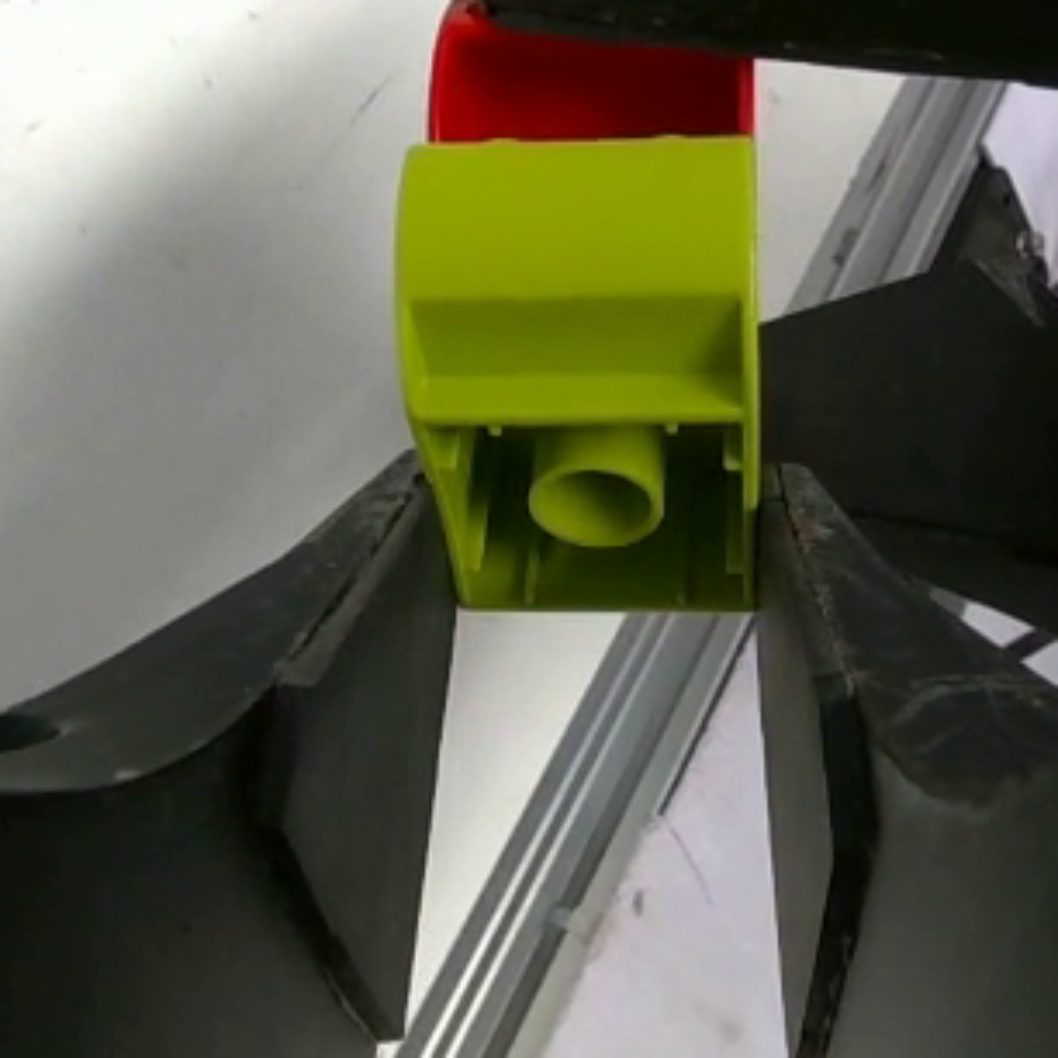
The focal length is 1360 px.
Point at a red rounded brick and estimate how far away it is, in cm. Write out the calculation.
Pixel: (589, 74)
Endpoints: (430, 69), (752, 69)
Size in the image = 752 − 430 = 322 px
Real size ≈ 3.4 cm
Depth = focal length × real size / size in the image = 1360 × 3.4 / 322 = 14.4 cm
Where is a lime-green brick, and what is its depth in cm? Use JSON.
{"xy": [579, 361], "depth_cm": 12.2}
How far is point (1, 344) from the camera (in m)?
0.244
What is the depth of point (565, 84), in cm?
14.5
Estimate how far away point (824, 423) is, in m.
0.184
